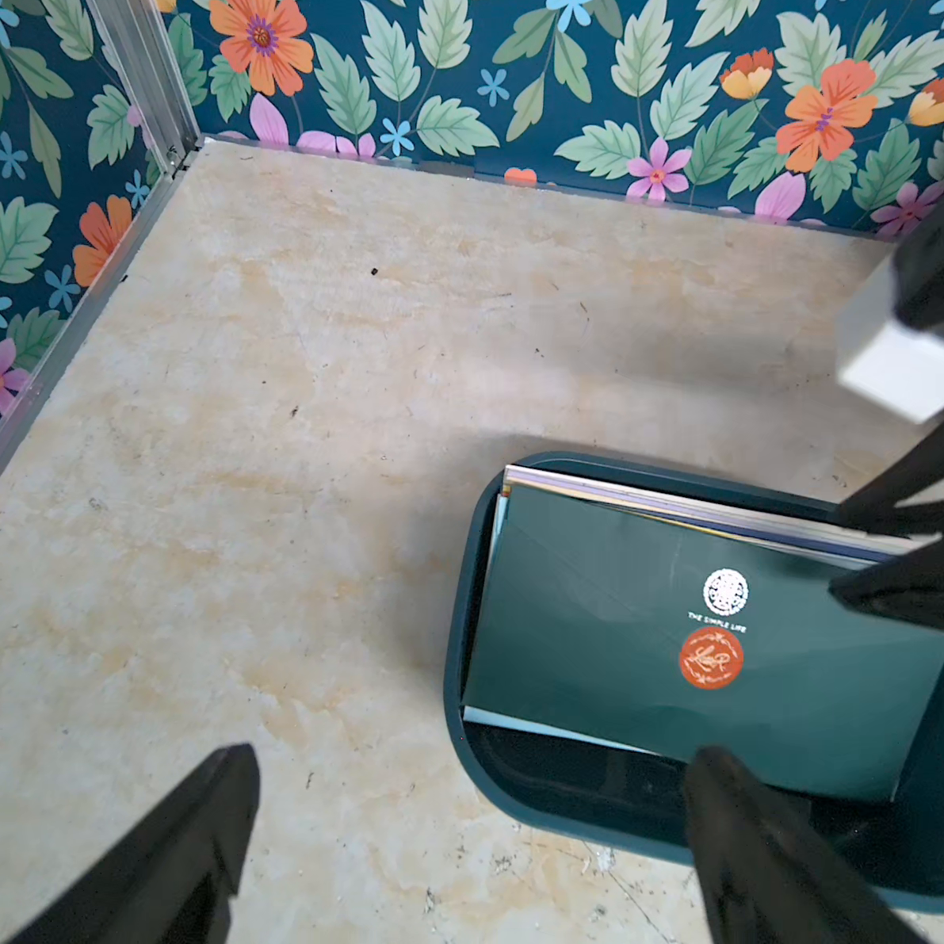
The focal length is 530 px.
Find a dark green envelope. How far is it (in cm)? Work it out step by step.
Pixel: (596, 575)
Edge pixels: (483, 592), (926, 705)
Span in the image = sqrt((926 - 483)^2 + (705 - 592)^2) = 457 px
True span ≈ 20.3 cm
Distance = focal length * true span / span in the image = 530 * 20.3 / 457 = 23.5 cm
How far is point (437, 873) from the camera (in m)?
0.250
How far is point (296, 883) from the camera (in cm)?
24.5
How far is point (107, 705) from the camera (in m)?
0.275
